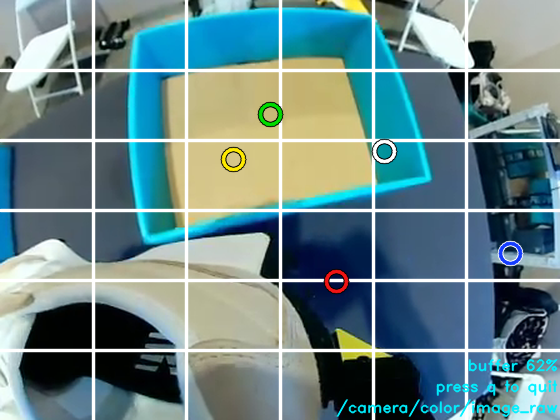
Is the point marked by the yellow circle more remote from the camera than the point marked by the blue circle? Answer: No.
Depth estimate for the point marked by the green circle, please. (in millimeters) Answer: 436 mm.
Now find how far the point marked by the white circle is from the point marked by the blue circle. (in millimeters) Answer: 1267 mm.
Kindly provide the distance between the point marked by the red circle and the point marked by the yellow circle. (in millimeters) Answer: 267 mm.
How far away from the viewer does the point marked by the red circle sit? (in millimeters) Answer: 430 mm.
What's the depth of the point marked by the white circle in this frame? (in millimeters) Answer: 415 mm.
